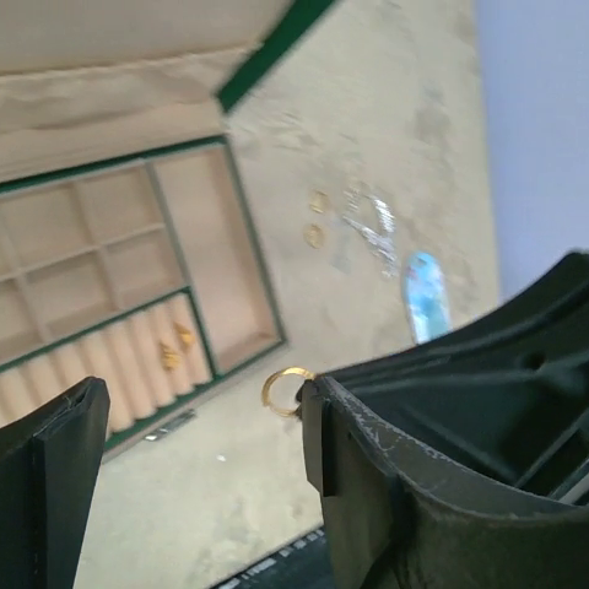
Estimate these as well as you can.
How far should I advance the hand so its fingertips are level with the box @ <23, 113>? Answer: 0.158 meters.
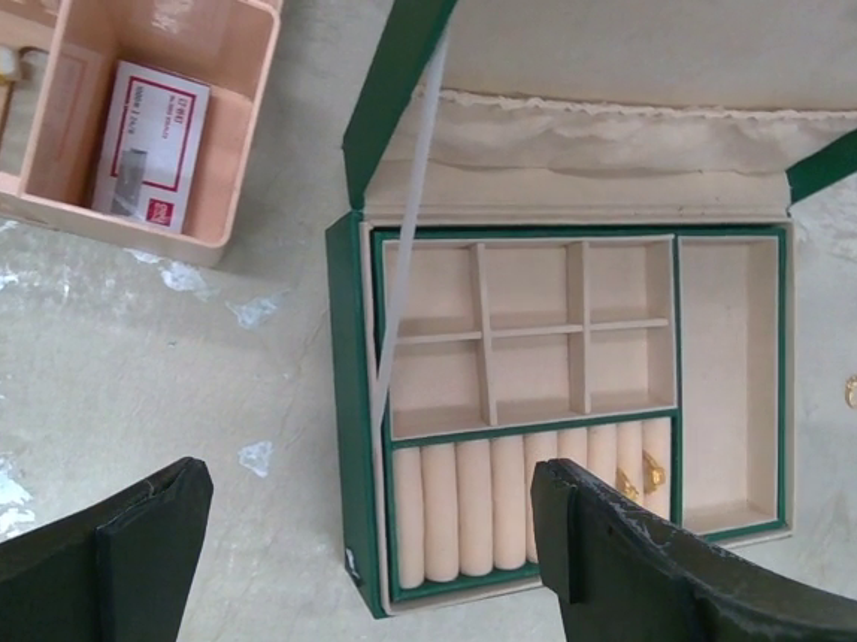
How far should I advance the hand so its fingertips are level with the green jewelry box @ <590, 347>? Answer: 0.133 meters.
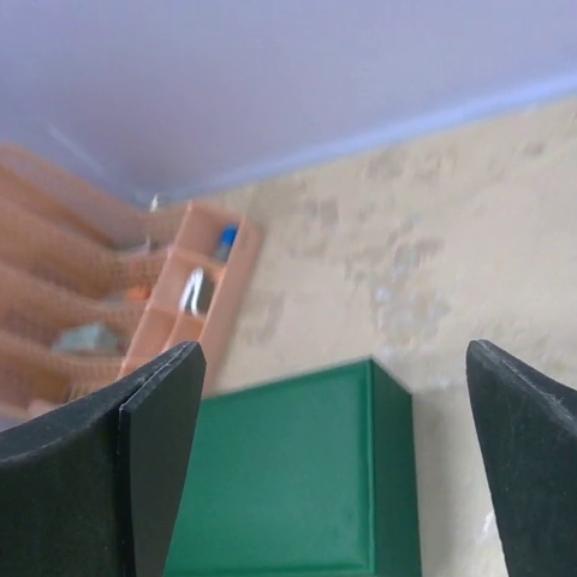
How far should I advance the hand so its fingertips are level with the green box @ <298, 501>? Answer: 0.050 meters.
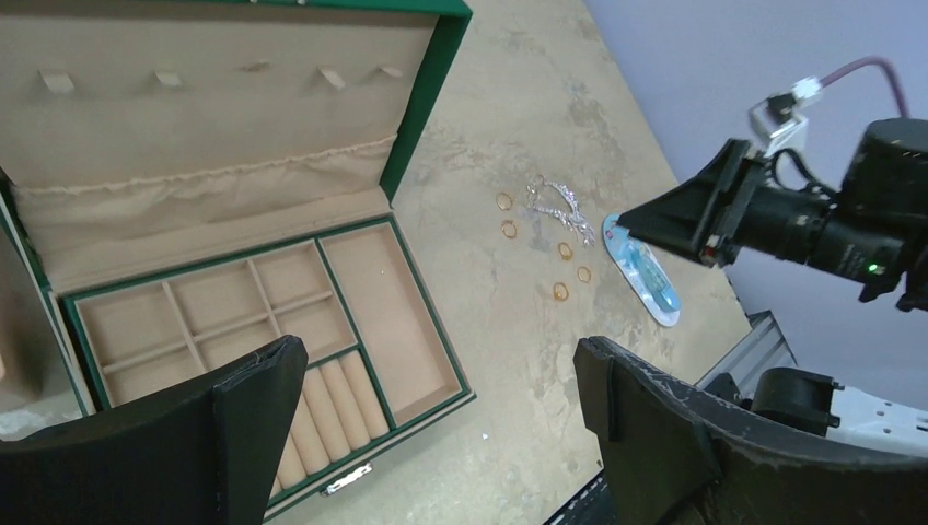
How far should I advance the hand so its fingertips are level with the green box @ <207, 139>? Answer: 0.140 meters.
